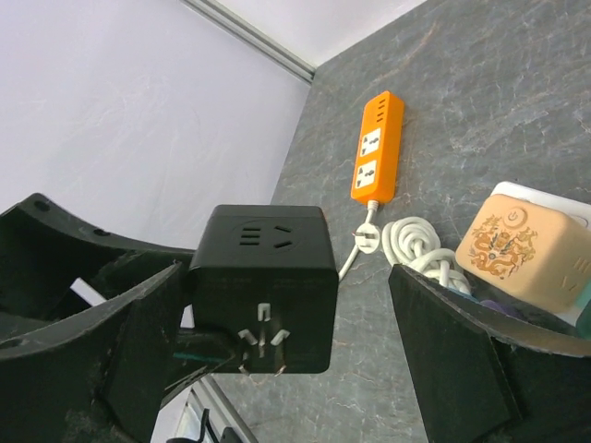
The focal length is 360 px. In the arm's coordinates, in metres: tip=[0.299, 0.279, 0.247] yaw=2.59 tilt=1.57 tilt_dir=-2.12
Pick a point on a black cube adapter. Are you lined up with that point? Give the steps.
Black cube adapter: at (263, 269)
Going straight down, the gripper lands at: (289, 272)
Error right in the image ≈ 0.004 m
Error up in the image ≈ -0.006 m
Image right, in the arm's axes = (cos(yaw), sin(yaw)) = (cos(2.59), sin(2.59)) = (-0.852, 0.524)
Image up, in the arm's axes = (-sin(yaw), cos(yaw)) = (-0.524, -0.852)
Move = error right × image right + error up × image up = 0.004 × (-0.852, 0.524) + (-0.006) × (-0.524, -0.852) = (0.000, 0.007) m
Target = tip + move = (0.299, 0.279) + (0.000, 0.007) = (0.299, 0.286) m
Distance to move = √(0.000² + 0.007²) = 0.007 m
Lined up (within 0.02 m)? 0.007 < 0.02, so yes
